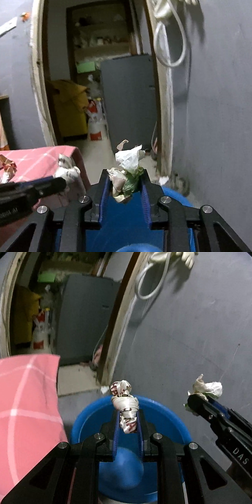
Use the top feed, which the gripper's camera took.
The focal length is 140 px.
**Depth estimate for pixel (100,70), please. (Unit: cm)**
The depth is 99 centimetres.

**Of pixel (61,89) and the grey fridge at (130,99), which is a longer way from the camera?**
It would be pixel (61,89).

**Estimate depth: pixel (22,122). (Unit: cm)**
Approximately 68 centimetres.

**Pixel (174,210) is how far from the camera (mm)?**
Its depth is about 63 millimetres.

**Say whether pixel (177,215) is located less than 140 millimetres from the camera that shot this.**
Yes

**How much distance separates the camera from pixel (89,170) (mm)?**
That's 1104 millimetres.

